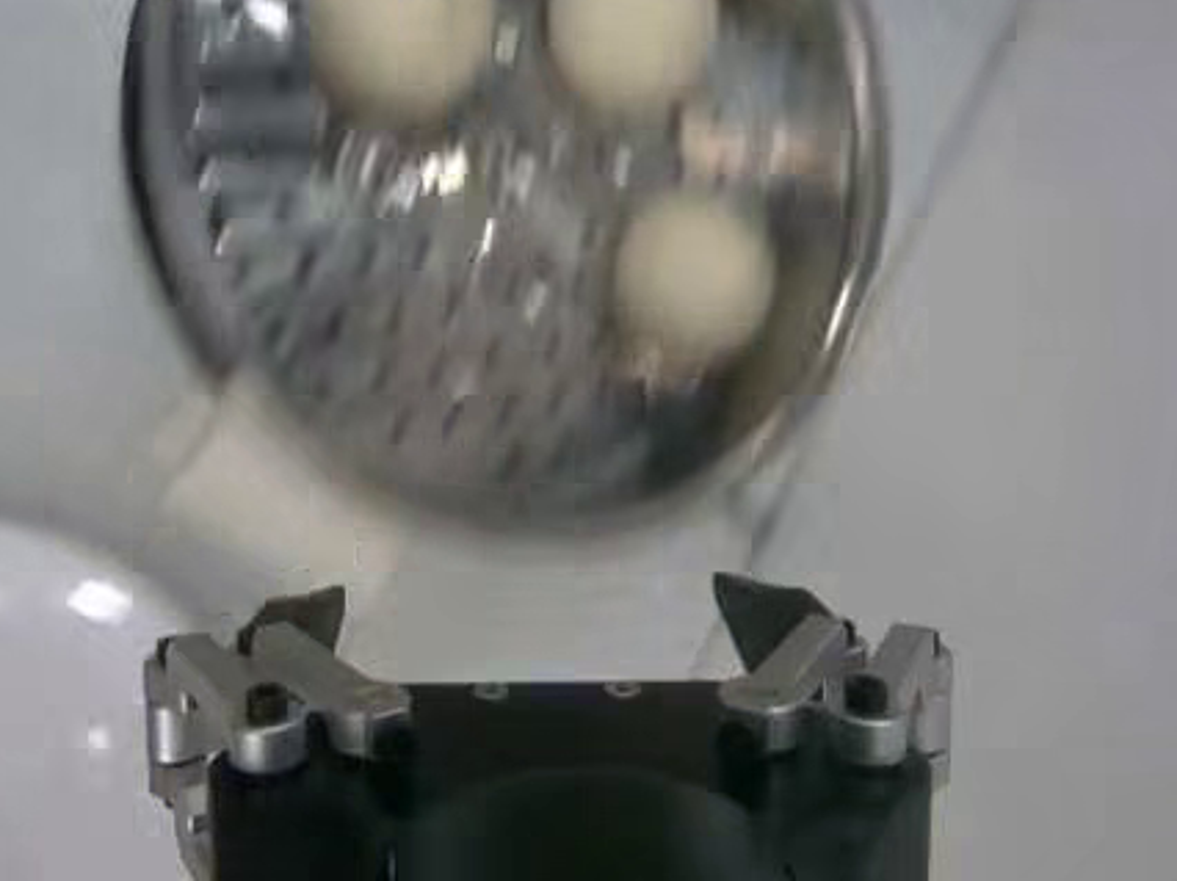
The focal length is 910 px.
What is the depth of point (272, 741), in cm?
14.2
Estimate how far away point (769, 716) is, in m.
0.148
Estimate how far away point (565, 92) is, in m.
0.389
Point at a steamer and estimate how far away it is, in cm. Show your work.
Location: (266, 252)
Edges: (136, 197), (885, 197)
Size in the image = 885 - 136 = 749 px
True size: about 30.2 cm
Depth = focal length * true size / size in the image = 910 * 30.2 / 749 = 36.7 cm
